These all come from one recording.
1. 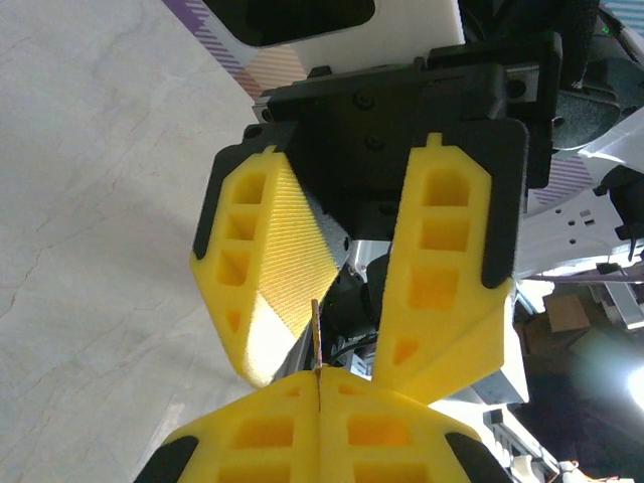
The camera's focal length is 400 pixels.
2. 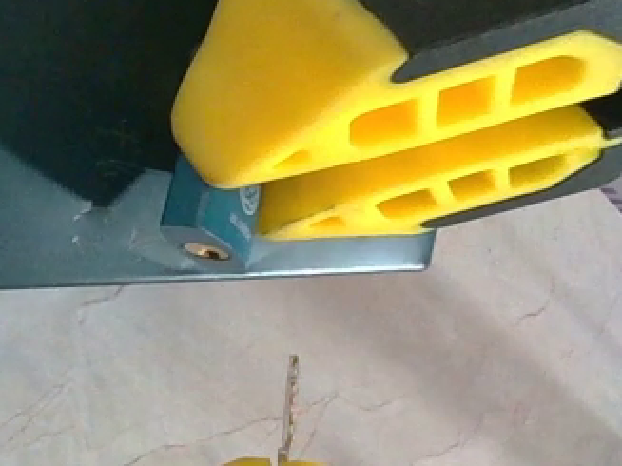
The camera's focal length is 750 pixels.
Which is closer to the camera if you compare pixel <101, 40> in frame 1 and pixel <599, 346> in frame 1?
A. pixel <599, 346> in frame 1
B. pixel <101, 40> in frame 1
B. pixel <101, 40> in frame 1
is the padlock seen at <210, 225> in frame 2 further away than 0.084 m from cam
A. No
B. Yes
B. Yes
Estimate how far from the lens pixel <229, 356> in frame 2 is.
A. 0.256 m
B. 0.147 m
A. 0.256 m
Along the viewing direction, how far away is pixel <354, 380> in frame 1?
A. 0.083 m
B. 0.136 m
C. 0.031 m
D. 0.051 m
A. 0.083 m
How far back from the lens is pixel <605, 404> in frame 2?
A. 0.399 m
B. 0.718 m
A. 0.399 m
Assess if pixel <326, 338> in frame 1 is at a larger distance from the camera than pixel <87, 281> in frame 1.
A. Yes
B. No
A. Yes
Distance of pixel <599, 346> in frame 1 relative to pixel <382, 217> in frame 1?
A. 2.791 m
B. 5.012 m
A. 2.791 m
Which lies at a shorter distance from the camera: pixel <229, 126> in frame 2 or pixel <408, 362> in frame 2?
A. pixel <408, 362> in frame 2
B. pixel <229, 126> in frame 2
B. pixel <229, 126> in frame 2
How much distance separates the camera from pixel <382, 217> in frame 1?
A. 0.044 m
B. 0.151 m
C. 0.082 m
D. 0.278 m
B. 0.151 m
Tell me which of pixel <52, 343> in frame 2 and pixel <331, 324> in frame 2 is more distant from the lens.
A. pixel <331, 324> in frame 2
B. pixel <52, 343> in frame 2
A. pixel <331, 324> in frame 2
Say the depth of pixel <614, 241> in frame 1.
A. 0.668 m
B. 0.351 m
B. 0.351 m
